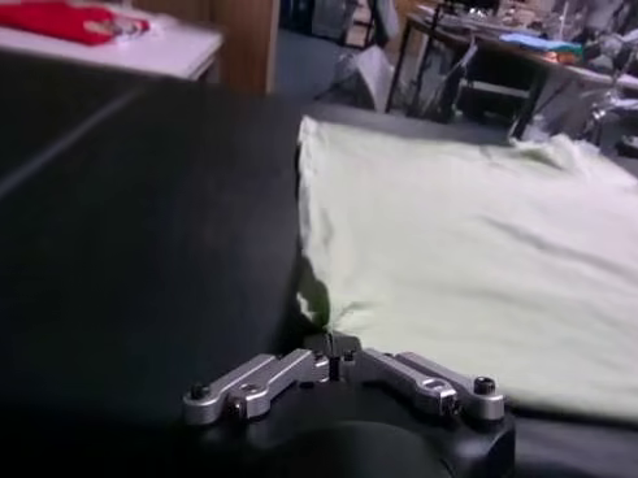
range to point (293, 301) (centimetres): 30
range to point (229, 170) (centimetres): 44
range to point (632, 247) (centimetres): 44
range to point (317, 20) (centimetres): 592
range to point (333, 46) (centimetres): 557
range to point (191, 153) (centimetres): 46
